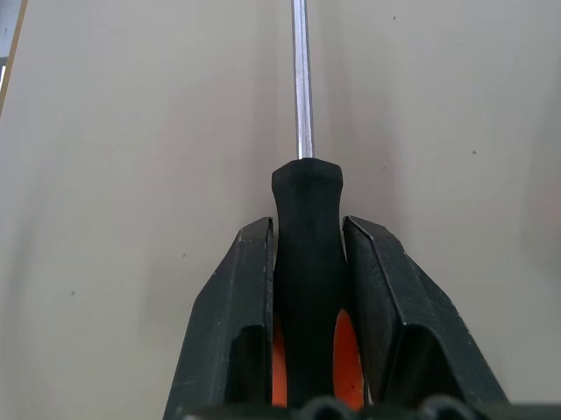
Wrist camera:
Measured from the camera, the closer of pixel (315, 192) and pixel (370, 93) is pixel (315, 192).
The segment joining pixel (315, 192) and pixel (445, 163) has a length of 4.7 centimeters.
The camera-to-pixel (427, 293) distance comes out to 6.5 centimeters.
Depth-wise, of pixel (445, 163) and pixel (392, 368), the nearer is pixel (392, 368).
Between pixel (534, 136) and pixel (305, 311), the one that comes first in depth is pixel (305, 311).
